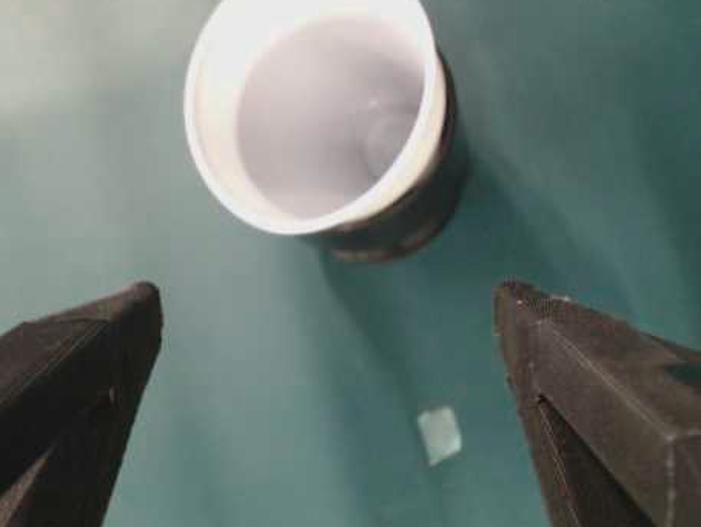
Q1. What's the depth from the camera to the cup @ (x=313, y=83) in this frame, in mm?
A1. About 326 millimetres

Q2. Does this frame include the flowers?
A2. No

